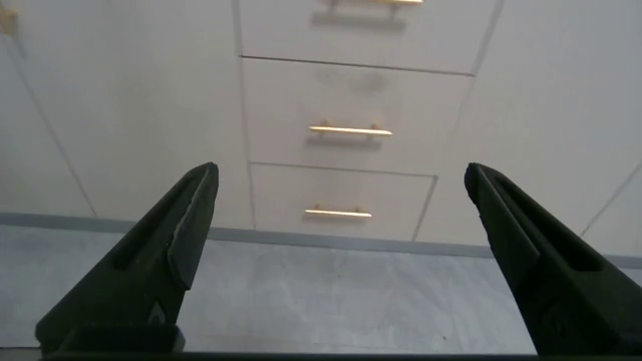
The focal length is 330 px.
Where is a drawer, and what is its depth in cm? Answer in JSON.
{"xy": [295, 190], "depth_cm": 69.8}
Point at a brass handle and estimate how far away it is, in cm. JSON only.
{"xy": [324, 128], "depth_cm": 59.3}
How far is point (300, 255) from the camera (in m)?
0.854
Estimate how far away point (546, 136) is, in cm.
59.8
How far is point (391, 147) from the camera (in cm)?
62.2
